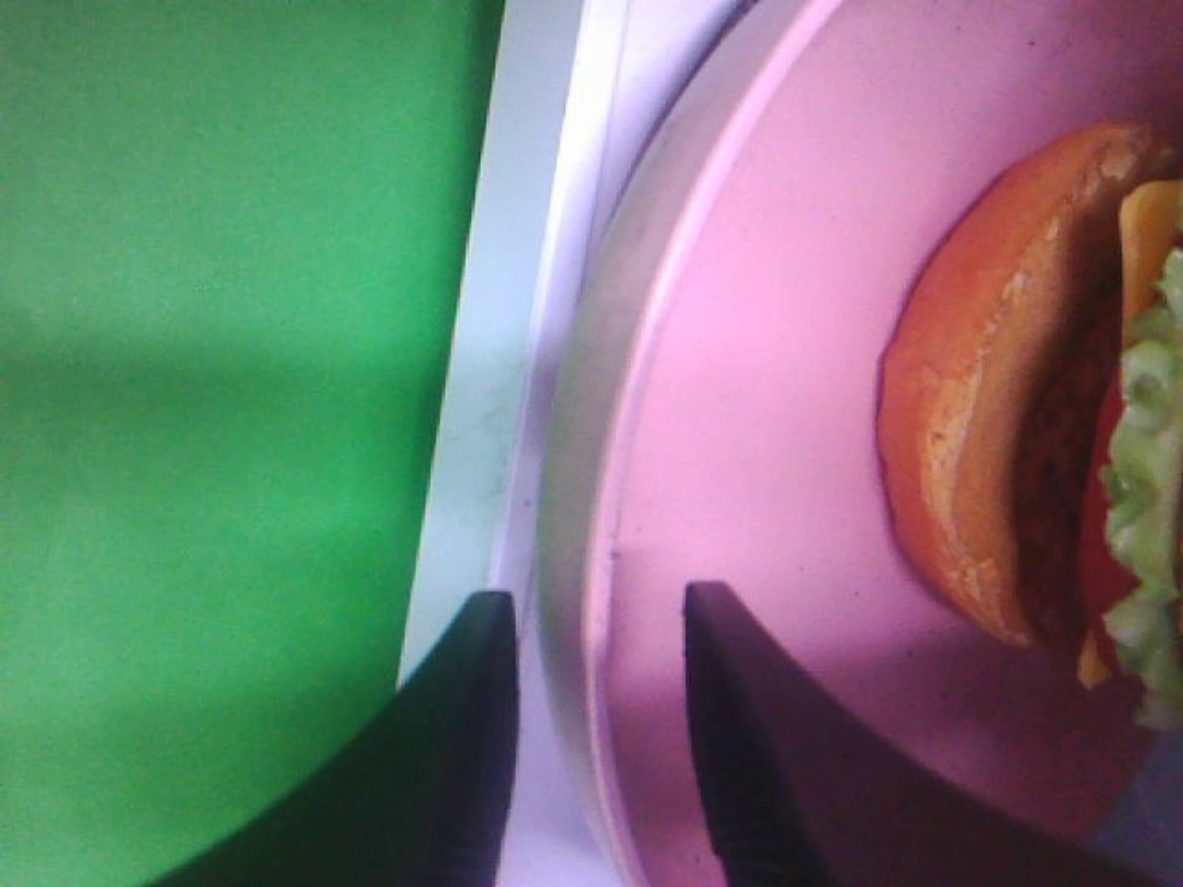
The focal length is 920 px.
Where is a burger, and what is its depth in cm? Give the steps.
Location: (1008, 388)
Edge pixels: (1029, 156), (1029, 643)
Size in pixels = 643 - 156 = 487 px
True size ≈ 9.6 cm
Depth = focal length * true size / size in pixels = 920 * 9.6 / 487 = 18.1 cm
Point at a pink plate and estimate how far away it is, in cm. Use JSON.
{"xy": [740, 370], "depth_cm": 16.3}
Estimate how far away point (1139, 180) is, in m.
0.175
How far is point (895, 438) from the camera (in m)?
0.178
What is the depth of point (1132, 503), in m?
0.138
